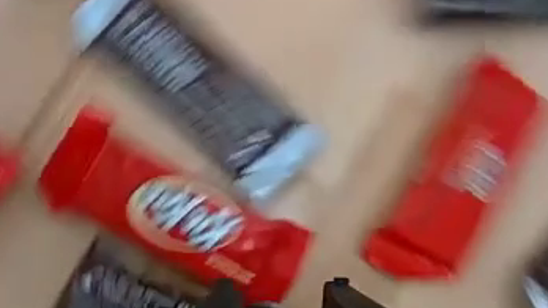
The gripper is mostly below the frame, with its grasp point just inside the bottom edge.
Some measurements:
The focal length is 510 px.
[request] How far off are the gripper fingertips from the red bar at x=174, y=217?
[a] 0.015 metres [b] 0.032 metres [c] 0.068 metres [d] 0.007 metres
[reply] [c]
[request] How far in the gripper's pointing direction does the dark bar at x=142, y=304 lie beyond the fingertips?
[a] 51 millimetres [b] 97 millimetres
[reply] [a]
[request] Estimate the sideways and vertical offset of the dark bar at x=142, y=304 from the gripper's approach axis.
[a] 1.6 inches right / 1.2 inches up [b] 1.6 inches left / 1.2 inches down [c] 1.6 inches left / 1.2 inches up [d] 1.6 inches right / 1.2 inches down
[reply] [b]
